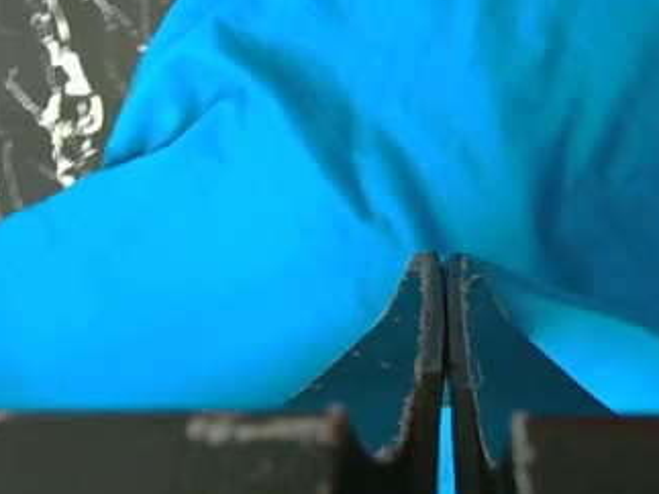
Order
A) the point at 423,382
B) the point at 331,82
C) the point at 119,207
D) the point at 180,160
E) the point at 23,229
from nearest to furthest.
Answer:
the point at 423,382 < the point at 331,82 < the point at 180,160 < the point at 119,207 < the point at 23,229

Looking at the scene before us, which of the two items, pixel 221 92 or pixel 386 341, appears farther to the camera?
pixel 221 92

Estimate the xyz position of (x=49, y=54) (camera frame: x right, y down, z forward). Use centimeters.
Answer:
(-16.0, -11.2, 48.1)

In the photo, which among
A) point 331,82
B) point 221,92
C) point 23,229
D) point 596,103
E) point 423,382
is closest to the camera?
point 423,382

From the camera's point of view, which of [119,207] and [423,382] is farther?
[119,207]

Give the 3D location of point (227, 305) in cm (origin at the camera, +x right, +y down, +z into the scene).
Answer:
(-5.0, 2.9, 42.3)

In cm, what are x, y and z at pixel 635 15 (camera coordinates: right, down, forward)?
(10.6, -8.0, 26.0)

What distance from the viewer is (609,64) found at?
10.58 inches

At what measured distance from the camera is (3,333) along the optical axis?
567mm

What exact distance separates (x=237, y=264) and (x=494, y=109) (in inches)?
6.56

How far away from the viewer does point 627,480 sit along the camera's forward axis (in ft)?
0.10

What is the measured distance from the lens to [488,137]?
30.4cm

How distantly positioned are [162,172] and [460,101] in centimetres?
16.9

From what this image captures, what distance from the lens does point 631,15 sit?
10.26 inches

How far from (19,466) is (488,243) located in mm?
287

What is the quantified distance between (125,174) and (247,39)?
0.385ft

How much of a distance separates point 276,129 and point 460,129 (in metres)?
0.09

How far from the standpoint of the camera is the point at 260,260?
1.310ft

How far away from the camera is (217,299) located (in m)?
0.43

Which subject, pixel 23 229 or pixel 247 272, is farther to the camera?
pixel 23 229

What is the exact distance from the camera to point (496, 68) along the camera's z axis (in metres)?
0.30

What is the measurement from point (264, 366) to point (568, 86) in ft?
0.70

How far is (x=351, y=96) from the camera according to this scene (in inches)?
13.29
